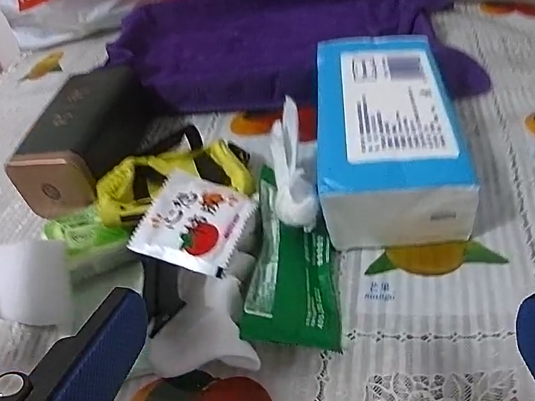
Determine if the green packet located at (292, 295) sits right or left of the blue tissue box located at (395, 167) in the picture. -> left
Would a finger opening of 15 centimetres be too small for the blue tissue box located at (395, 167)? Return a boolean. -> false
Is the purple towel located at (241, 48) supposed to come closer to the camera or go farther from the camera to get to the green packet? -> closer
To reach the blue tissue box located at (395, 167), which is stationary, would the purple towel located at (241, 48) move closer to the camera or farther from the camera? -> closer
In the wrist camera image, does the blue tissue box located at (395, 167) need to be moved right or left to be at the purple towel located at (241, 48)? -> left
